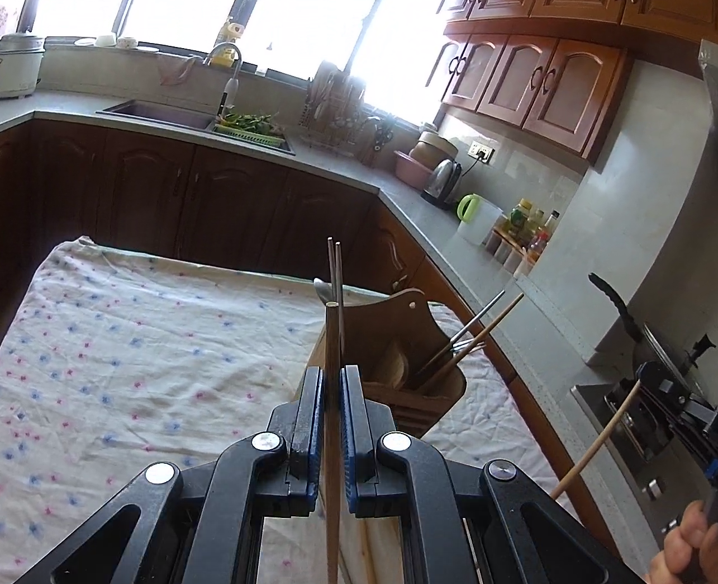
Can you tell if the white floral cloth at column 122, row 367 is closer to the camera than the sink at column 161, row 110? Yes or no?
Yes
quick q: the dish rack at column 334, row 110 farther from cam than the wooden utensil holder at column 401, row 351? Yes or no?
Yes
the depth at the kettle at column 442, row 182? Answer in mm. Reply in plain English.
In this image, the depth of the kettle at column 442, row 182 is roughly 1452 mm.
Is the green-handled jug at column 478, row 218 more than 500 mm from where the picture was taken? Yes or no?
Yes
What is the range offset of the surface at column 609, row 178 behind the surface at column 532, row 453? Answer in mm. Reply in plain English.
The depth of the surface at column 609, row 178 exceeds that of the surface at column 532, row 453 by 283 mm.
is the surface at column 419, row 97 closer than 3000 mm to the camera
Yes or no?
Yes
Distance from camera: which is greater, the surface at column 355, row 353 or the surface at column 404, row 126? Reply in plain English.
Of the surface at column 355, row 353 and the surface at column 404, row 126, the one sitting further away is the surface at column 404, row 126.
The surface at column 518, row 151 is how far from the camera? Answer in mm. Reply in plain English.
From the look of it, the surface at column 518, row 151 is 1383 mm from the camera.
